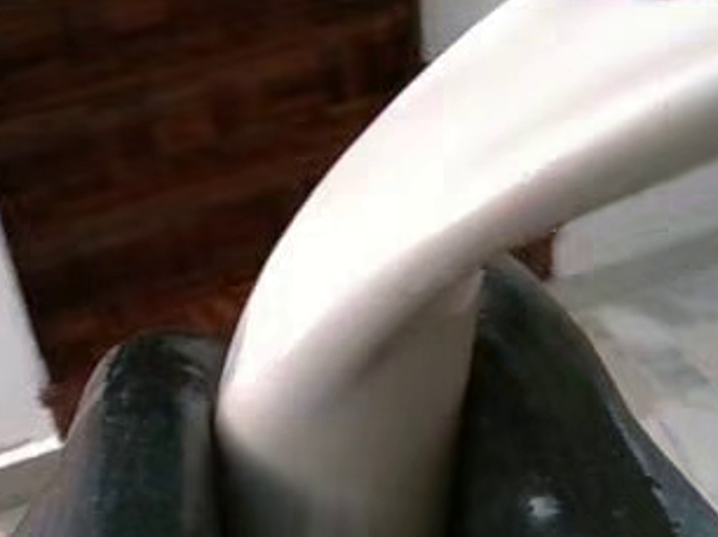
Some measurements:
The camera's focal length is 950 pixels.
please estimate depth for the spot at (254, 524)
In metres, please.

0.075

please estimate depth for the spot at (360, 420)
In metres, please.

0.067

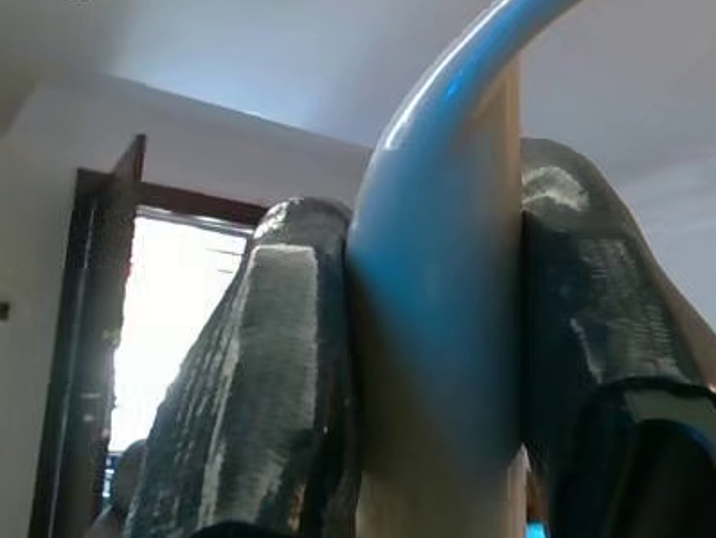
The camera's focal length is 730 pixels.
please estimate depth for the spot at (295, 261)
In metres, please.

0.071

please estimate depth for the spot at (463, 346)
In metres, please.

0.076

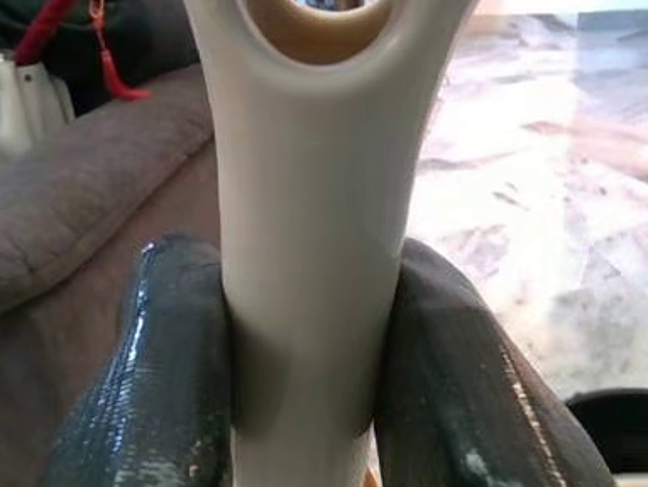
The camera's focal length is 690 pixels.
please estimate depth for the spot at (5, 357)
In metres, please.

0.770

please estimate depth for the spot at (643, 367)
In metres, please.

1.208

